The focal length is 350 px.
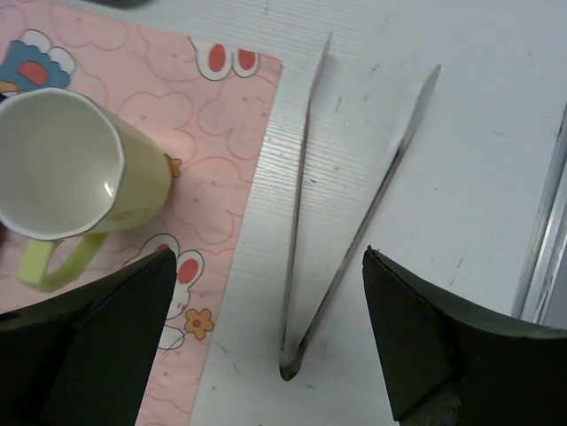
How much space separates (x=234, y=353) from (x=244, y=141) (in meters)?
0.181

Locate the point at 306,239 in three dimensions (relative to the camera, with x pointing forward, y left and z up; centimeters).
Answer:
(29.5, -2.0, -1.8)

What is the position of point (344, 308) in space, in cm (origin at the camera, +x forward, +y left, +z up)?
(29.4, -5.1, -7.6)

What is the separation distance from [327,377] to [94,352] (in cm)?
24.7

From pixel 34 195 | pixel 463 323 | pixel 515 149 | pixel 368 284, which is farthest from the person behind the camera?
pixel 515 149

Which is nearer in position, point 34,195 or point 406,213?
point 34,195

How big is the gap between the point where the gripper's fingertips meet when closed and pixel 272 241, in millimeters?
146

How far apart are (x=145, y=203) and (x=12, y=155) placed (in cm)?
7.6

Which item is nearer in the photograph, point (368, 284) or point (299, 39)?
point (368, 284)

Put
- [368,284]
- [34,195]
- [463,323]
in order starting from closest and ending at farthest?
[463,323] → [368,284] → [34,195]

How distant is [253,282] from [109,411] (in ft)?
0.666

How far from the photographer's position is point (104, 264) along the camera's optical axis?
297 millimetres

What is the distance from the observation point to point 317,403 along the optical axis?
0.967ft

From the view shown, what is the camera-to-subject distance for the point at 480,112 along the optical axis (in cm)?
29.3

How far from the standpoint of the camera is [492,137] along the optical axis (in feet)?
0.959

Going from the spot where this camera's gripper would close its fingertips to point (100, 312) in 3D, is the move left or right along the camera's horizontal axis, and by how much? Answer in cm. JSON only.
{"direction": "left", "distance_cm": 4.1}

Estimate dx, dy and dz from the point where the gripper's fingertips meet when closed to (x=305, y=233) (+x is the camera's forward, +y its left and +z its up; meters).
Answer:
(0.145, -0.024, 0.003)

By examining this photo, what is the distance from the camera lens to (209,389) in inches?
11.65

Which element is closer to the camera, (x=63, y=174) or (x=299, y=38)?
(x=63, y=174)

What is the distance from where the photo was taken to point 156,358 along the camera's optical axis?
296mm

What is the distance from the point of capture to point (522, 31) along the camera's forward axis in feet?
0.959

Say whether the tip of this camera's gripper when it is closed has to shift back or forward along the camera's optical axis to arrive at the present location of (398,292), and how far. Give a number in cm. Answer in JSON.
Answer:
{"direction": "back", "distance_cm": 4.4}

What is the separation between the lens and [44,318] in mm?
74

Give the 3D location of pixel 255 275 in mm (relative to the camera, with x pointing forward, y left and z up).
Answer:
(295, 24, -49)

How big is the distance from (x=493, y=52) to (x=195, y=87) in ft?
0.842

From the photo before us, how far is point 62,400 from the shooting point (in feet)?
0.245

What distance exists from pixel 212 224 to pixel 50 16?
23.0cm
